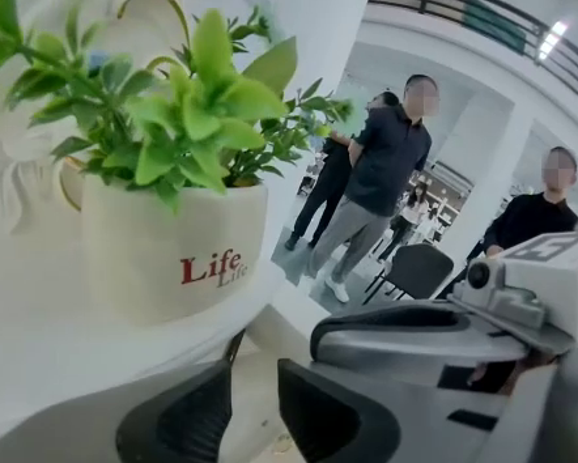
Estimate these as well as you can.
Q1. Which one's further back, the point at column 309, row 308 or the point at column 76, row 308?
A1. The point at column 309, row 308, by depth.

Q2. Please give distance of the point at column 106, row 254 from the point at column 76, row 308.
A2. About 5.6 cm.

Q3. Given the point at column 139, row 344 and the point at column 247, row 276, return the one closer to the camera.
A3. The point at column 139, row 344, by the look of it.

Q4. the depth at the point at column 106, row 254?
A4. Looks like 6.8 cm.

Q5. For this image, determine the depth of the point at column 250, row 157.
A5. 12.6 cm.

